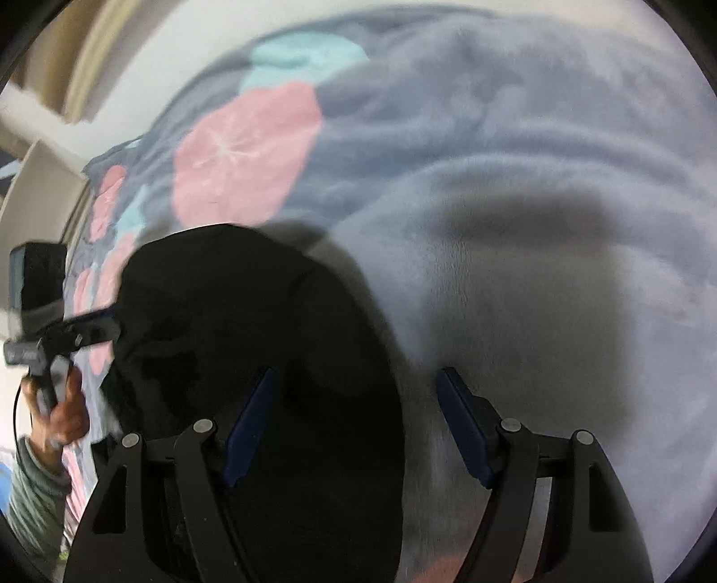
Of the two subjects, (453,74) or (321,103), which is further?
(321,103)

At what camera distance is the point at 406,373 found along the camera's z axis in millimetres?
115

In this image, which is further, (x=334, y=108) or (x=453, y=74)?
(x=334, y=108)

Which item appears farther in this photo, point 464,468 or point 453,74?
point 453,74

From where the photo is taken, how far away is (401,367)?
0.116 metres

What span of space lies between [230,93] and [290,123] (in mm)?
153

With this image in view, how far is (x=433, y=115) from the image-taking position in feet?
0.413

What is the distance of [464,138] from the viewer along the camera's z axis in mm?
117

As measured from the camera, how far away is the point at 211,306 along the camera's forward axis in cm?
15.0

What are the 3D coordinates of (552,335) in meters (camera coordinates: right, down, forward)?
(0.079, 0.016, 0.091)

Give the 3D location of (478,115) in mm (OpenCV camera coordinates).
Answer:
(65, -98, 114)

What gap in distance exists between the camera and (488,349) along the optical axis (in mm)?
102

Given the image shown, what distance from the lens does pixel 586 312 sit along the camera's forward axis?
3.34 inches

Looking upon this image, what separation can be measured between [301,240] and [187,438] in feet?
0.383

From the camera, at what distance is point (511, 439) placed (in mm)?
62

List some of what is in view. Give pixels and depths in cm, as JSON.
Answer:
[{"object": "garment", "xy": [251, 340], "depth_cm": 13.9}, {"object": "grey spread", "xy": [515, 224], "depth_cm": 10.3}]

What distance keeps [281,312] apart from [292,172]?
3.65 inches

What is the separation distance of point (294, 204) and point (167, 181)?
0.234 metres
